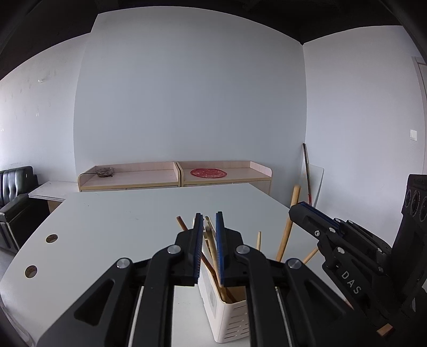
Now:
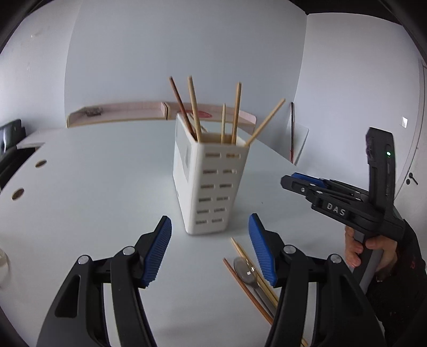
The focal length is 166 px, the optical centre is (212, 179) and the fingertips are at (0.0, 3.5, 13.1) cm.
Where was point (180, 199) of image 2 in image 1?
[205, 309]
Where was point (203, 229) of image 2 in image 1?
[231, 338]
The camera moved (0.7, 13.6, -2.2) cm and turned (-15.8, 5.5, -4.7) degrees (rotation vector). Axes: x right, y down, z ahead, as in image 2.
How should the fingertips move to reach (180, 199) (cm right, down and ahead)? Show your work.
In image 1: (205, 309)
Lens distortion: too large to triangulate
Depth by eye ≈ 33.2 cm
Right of the camera ≈ -6.6 cm
Down from the camera ≈ 4.1 cm
From the fingertips = (right, down, depth) - fingertips = (-6.6, 4.1, 33.2) - (0.0, 3.5, 13.1) = (-6.6, 0.6, 20.1) cm
Between the fingers? no
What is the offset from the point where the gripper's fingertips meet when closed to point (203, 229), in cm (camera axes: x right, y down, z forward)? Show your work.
In image 1: (231, 338)
Lens distortion: too large to triangulate
Depth by eye ≈ 28.5 cm
Right of the camera ≈ -1.6 cm
Down from the camera ≈ 8.9 cm
From the fingertips = (right, down, depth) - fingertips = (-1.6, 8.9, 28.5) - (0.0, 3.5, 13.1) = (-1.6, 5.4, 15.4) cm
Between the fingers? no
